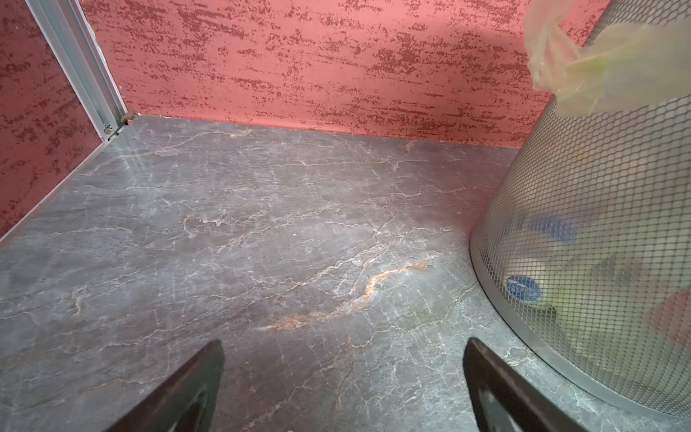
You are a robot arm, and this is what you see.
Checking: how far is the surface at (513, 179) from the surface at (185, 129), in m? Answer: 0.41 meters
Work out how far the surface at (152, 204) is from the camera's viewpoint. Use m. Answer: 0.25 meters
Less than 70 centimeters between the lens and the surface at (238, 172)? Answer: yes
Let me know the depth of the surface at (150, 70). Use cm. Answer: 35 centimeters
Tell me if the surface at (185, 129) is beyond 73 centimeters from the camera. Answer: no
